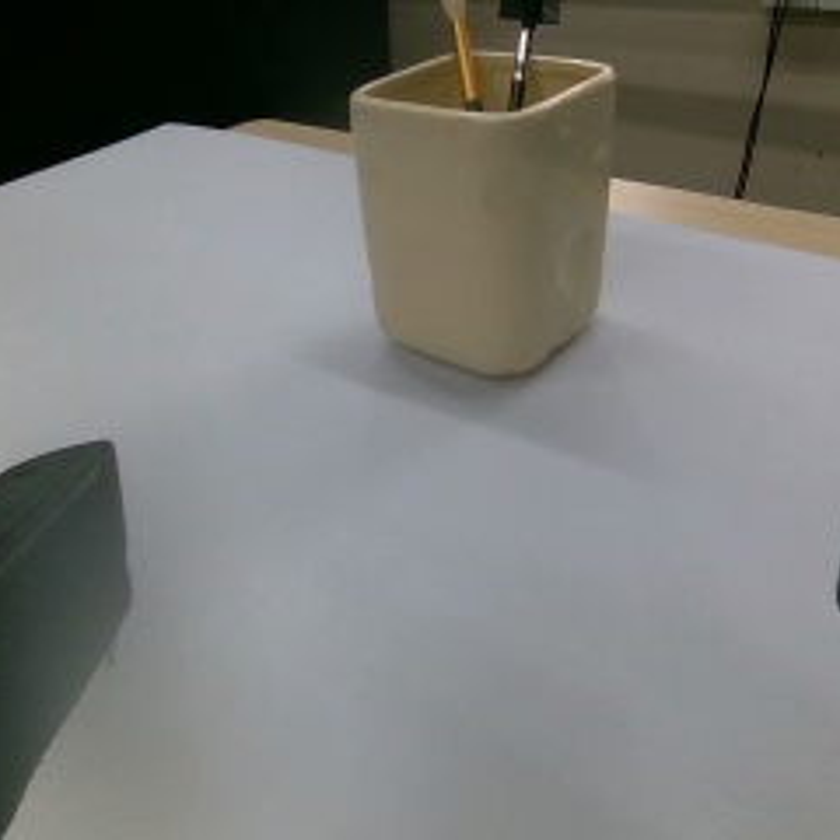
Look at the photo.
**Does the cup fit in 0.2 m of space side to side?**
yes

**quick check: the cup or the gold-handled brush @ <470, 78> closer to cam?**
cup

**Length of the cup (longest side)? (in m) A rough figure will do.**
0.14

